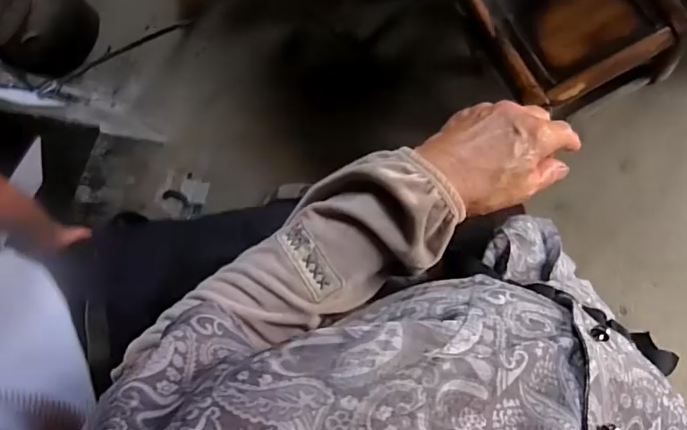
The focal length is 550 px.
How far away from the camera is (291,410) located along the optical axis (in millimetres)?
167

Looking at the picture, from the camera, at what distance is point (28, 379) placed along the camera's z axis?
19.46 inches

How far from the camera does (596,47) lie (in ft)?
2.993

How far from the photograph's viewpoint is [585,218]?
1203 mm

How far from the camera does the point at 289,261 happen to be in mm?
343

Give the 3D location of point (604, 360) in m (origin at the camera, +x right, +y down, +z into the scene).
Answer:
(0.112, 0.058, 0.212)

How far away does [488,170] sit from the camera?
34.5 cm

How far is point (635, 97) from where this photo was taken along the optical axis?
1.153 m

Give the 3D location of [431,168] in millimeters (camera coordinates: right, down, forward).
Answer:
(54, -30, 342)

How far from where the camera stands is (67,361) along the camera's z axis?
0.551 m

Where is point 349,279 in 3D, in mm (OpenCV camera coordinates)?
(4, 40, 345)

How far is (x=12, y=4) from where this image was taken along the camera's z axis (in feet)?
4.835
